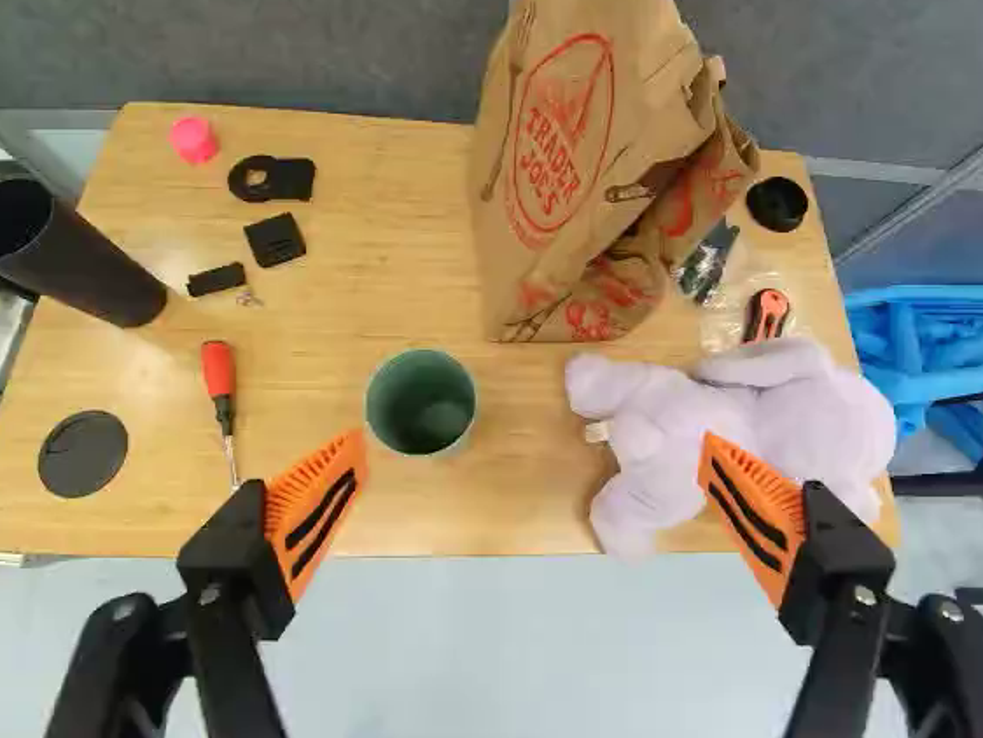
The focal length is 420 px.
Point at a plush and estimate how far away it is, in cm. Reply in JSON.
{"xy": [773, 397], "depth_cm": 38.3}
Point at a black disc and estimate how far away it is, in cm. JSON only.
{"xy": [83, 455], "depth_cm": 44.5}
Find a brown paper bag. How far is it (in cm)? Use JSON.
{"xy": [604, 126], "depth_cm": 36.5}
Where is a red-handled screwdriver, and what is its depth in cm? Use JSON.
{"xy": [219, 371], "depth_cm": 46.7}
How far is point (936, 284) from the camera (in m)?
1.222
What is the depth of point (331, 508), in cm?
14.9
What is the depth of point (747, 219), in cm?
64.3
